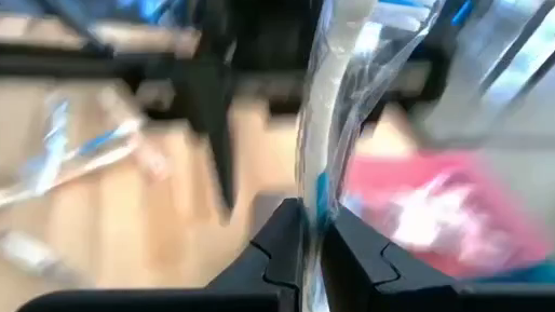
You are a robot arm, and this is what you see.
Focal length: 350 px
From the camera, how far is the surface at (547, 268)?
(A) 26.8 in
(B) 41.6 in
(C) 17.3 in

C

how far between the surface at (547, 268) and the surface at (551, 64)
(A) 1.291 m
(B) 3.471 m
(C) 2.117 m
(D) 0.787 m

B

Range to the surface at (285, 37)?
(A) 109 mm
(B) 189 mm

B

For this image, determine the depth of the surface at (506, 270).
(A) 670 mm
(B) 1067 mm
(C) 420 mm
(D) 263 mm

C

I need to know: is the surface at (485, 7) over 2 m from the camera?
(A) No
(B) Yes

B

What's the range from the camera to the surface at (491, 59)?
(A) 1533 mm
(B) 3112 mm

B

